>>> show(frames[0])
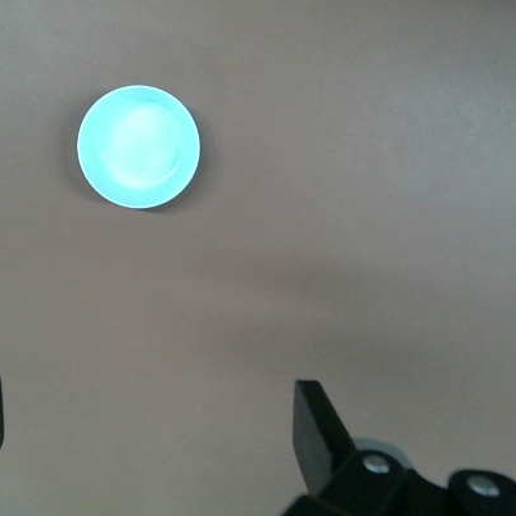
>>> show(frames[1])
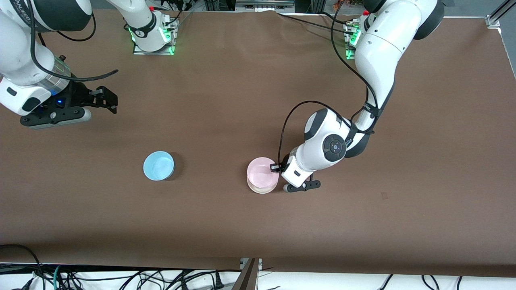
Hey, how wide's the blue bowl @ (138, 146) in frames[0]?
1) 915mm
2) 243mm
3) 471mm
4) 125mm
4
